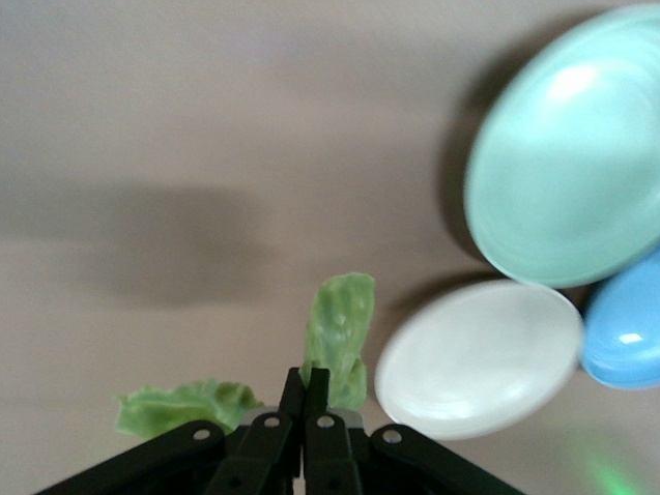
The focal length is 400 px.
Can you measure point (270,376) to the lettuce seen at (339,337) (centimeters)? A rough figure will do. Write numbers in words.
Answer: twenty-three centimetres
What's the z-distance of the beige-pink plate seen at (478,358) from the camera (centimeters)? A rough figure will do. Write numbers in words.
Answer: thirty-eight centimetres
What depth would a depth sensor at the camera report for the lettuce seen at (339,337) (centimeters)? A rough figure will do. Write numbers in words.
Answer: sixteen centimetres
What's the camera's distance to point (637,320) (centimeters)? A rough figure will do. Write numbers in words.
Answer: forty centimetres
